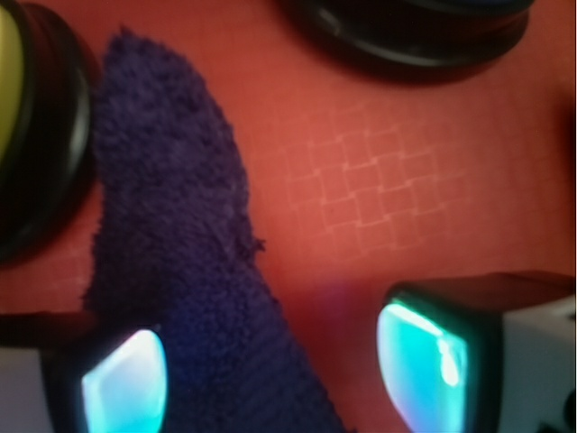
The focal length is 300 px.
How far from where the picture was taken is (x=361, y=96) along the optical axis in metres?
0.085

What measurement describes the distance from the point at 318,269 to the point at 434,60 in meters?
0.063

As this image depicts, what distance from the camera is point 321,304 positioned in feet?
0.259

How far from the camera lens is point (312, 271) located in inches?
3.14

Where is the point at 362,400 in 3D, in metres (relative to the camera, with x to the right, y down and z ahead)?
(0.024, 0.048, 0.077)

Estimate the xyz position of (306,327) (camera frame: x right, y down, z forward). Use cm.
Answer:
(0.9, 2.8, 7.8)

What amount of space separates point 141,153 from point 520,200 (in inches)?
4.16

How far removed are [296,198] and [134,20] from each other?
0.074 meters

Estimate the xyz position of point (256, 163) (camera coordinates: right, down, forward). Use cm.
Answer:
(-0.5, -1.6, 8.2)

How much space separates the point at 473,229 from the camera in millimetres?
82

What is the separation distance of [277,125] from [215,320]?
54mm

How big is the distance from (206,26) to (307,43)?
3.1 centimetres

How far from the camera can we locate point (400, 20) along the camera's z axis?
0.221ft

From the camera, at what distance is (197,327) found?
67 millimetres

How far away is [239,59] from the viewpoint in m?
0.085

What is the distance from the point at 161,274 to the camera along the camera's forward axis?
0.224 feet

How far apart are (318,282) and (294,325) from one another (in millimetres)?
13

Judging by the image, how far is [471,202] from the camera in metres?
0.082
